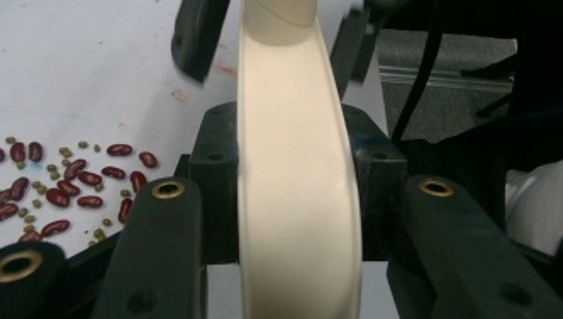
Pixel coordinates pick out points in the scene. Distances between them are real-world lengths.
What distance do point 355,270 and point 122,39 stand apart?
304 mm

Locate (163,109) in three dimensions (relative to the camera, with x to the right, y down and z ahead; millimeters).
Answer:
(-85, -36, 261)

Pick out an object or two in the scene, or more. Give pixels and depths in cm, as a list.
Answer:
- cream brush [297, 207]: 8.2 cm

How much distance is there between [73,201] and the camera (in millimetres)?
213

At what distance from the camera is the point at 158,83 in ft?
0.909

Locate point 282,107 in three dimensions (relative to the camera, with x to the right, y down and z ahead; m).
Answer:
(0.000, -0.014, 0.097)

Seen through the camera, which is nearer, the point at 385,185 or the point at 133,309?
the point at 133,309

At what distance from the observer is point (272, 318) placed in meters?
0.080

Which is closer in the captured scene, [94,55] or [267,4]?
[267,4]

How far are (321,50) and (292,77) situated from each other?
1.7cm

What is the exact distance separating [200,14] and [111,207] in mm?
128

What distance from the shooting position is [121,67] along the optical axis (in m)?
0.287

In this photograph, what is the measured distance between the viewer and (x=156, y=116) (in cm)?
25.7

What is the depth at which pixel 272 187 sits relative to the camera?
8.4 centimetres

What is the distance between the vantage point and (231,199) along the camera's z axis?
3.26 inches

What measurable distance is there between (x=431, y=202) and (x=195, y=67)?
4.24 inches

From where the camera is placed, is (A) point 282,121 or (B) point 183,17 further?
(B) point 183,17

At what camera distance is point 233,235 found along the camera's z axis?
0.278ft
